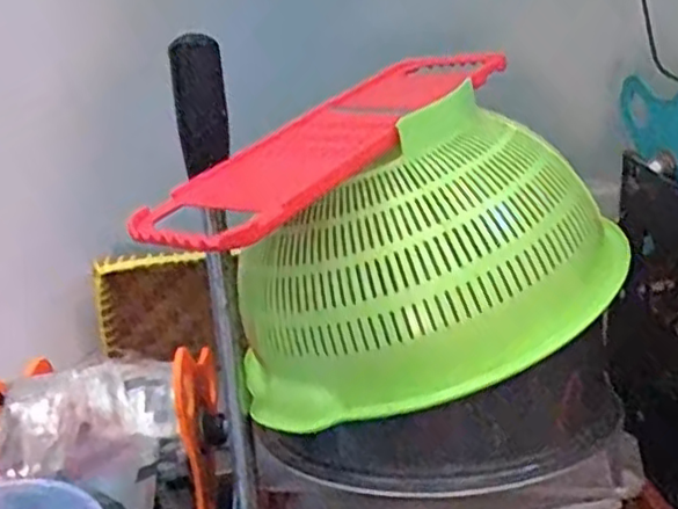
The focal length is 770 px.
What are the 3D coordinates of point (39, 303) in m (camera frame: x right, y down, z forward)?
(-0.339, 0.055, 0.875)

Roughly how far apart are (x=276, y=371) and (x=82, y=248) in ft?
1.506

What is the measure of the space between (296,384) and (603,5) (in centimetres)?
47.6

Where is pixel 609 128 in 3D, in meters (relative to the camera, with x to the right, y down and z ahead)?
(0.268, -0.125, 0.754)

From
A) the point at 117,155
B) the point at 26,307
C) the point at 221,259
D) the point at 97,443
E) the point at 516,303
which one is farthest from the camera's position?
the point at 26,307

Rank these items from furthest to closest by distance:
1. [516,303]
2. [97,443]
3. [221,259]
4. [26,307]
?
[26,307] > [97,443] > [221,259] > [516,303]

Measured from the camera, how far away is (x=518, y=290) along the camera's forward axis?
37.9 centimetres

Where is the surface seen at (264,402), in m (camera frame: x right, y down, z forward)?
(-0.042, 0.085, 0.439)

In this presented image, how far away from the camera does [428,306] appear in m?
0.374

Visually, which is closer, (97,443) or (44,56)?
(44,56)

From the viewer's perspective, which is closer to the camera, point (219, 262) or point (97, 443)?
point (219, 262)

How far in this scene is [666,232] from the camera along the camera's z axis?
55.0 centimetres

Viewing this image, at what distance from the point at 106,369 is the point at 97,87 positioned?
0.640 ft

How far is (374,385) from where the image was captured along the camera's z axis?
0.385 meters

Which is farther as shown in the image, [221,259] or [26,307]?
[26,307]

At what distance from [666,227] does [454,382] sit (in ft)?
0.861

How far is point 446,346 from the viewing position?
37.5cm

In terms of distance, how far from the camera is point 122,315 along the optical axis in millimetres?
727

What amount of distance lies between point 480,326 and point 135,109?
352mm

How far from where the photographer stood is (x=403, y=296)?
375mm

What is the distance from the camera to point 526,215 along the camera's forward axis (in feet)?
1.270

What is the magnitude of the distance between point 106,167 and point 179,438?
269 millimetres

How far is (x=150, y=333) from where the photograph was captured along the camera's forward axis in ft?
2.476
